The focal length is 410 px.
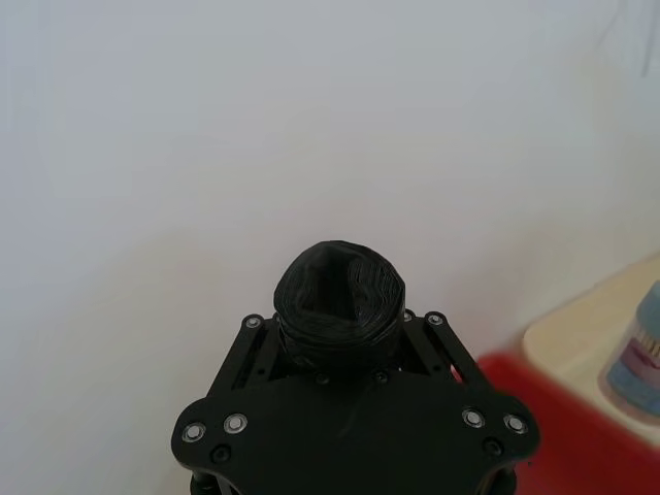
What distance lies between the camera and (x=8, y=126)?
0.760 feet

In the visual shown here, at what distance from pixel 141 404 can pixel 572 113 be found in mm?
475

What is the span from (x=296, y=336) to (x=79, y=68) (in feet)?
0.723

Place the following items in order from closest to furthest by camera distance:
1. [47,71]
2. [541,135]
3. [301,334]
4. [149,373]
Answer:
1. [301,334]
2. [47,71]
3. [149,373]
4. [541,135]

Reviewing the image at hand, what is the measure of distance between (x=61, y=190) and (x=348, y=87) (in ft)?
0.684

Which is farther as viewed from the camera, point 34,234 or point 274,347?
point 34,234

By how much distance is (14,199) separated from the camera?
24.5 cm

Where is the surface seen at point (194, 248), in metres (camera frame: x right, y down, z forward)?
(-0.100, 0.005, 0.296)

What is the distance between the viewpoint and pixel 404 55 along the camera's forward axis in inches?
12.42

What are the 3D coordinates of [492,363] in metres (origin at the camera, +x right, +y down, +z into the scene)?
(0.163, 0.124, 0.411)

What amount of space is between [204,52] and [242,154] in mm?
71

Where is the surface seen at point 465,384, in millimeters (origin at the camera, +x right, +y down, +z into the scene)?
(40, 42, 120)

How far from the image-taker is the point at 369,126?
0.323 m

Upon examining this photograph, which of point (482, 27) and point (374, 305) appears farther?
point (482, 27)

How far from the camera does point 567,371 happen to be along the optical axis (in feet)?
1.442

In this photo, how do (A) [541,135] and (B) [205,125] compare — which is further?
(A) [541,135]

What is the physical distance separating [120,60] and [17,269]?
14.4cm

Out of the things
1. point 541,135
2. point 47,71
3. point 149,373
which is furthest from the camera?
point 541,135

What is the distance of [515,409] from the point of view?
110 mm

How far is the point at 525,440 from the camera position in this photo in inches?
4.04

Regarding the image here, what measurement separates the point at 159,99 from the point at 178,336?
0.542ft

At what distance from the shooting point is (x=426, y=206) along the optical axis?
365mm

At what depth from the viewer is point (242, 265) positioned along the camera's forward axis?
12.34 inches
